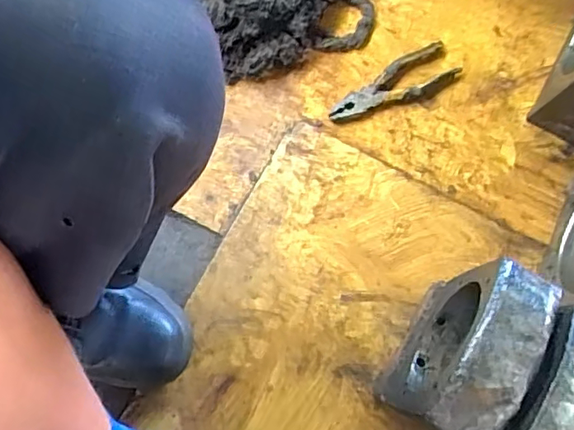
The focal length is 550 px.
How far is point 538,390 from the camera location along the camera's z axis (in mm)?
438

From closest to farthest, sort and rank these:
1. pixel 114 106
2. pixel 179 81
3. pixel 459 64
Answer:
pixel 114 106, pixel 179 81, pixel 459 64

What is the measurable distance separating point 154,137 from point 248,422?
45.1cm

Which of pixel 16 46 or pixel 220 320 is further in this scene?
pixel 220 320

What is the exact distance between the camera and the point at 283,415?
59.0 centimetres

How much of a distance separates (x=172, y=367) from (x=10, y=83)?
41.6 centimetres

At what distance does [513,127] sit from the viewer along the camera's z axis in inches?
27.15

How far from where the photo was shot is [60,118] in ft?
0.66

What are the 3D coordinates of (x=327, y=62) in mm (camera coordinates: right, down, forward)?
(51, -192, 693)

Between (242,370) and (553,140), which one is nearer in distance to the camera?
(242,370)

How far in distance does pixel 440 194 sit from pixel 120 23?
1.720 ft

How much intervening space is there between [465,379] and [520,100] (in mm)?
413

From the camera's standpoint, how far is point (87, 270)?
26.3 centimetres

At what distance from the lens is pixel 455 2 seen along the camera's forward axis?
709 millimetres

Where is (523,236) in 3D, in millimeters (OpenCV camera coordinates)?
(283, 25, 658)

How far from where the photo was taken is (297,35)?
0.67 metres

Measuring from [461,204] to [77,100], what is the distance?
0.55 meters

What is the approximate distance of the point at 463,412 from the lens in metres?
0.44

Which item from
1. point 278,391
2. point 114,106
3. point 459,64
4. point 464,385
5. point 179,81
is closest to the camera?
point 114,106

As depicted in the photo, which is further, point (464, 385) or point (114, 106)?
point (464, 385)

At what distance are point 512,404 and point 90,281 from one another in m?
0.34

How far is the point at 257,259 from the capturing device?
2.075 ft

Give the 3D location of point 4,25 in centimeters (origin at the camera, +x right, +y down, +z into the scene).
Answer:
(-10.1, -6.8, 19.7)
